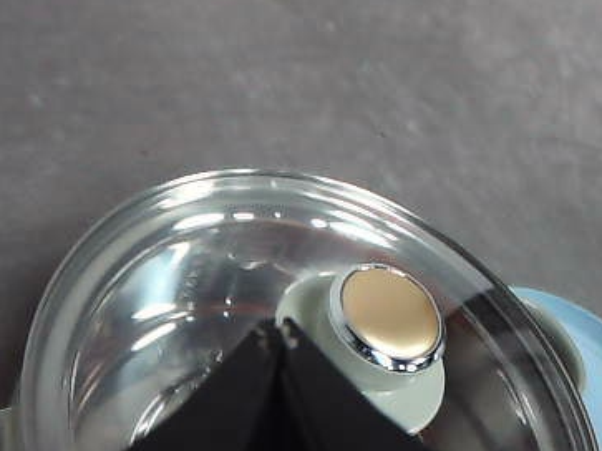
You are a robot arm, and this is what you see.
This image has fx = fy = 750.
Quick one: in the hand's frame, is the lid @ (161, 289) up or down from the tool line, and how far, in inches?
Down 3.7 in.
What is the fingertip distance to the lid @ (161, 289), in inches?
8.8 in.
